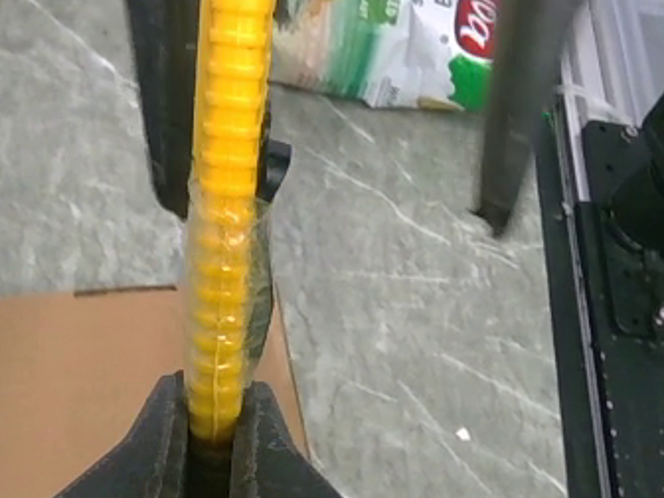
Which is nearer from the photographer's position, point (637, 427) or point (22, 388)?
point (22, 388)

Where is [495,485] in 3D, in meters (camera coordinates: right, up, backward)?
(0.107, -0.156, -0.512)

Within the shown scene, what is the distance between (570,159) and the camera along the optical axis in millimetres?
675

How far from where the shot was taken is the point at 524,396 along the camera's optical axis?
0.552 metres

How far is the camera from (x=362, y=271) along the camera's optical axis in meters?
0.569

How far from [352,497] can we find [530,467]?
0.417 feet

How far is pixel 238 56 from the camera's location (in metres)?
0.098

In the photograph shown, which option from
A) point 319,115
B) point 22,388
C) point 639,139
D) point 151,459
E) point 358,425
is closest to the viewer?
point 151,459

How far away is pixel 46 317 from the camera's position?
42.6 cm

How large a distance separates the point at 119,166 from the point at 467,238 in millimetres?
268

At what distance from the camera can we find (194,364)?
0.374 feet

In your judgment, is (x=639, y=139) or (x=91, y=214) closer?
(x=91, y=214)

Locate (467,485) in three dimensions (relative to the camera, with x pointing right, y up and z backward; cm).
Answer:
(8.8, -15.5, -50.7)

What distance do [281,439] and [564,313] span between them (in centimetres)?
52.1

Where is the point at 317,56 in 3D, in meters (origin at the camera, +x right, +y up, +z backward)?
(-0.012, 0.141, -0.583)

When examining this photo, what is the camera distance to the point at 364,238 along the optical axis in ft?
1.919

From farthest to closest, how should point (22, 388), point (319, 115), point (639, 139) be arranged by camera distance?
point (639, 139), point (319, 115), point (22, 388)

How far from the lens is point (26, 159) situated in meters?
0.547

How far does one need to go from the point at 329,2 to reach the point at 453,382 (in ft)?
0.931

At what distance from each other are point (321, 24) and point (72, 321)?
28.4 centimetres

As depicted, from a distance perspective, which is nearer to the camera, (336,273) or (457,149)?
(336,273)

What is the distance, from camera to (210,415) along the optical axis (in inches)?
4.52

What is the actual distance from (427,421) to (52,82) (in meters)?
0.377
